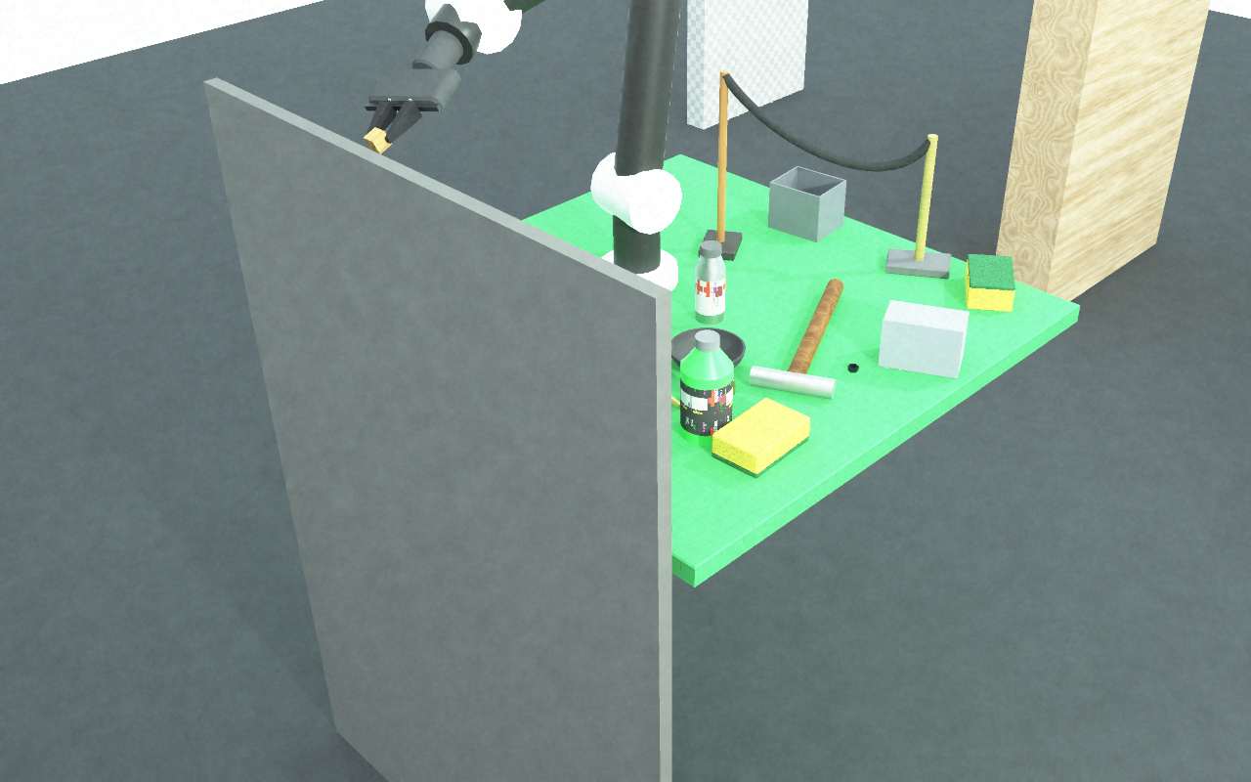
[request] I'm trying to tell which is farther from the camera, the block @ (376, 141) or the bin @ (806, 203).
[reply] The bin
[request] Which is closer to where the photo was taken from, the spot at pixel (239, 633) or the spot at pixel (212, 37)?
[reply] The spot at pixel (239, 633)
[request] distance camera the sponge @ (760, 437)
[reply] 1.57 meters
